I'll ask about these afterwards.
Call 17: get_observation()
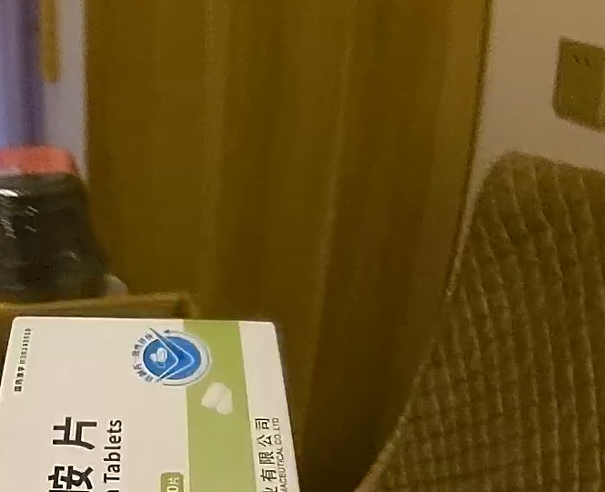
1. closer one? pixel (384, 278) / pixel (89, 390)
Pixel (89, 390)
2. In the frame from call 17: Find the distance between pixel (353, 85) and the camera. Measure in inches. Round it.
32 in
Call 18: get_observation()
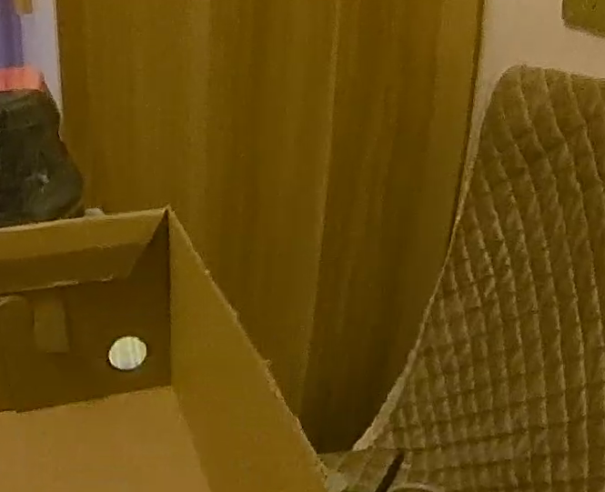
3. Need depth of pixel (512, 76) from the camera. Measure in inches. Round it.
28 in
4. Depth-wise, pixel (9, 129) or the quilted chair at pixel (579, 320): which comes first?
Pixel (9, 129)
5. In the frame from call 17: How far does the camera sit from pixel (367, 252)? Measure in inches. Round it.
35 in
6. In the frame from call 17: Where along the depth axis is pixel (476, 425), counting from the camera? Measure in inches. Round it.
31 in
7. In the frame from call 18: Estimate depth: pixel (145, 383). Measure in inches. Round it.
17 in
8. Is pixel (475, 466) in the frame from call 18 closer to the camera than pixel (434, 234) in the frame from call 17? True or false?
True
